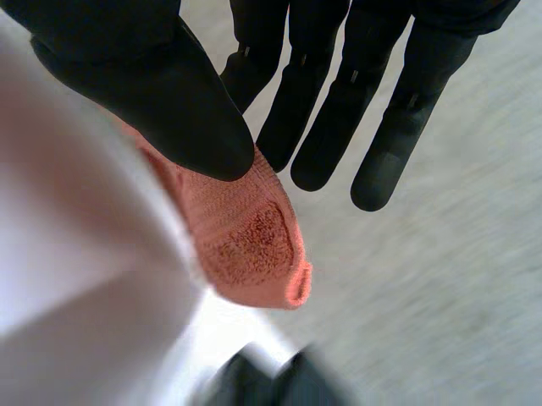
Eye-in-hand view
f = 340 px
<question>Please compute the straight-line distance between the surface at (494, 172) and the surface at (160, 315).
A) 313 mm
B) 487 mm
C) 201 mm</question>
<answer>B)</answer>
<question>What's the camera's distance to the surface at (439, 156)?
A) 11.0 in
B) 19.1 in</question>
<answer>B)</answer>
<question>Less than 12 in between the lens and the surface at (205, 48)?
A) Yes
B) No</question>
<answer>B)</answer>
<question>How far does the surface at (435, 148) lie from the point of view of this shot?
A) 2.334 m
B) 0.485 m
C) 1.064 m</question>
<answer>B)</answer>
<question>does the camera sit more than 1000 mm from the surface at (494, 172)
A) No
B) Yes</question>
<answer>A)</answer>
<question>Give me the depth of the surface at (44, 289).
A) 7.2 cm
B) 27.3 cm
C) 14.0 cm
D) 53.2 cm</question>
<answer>B)</answer>
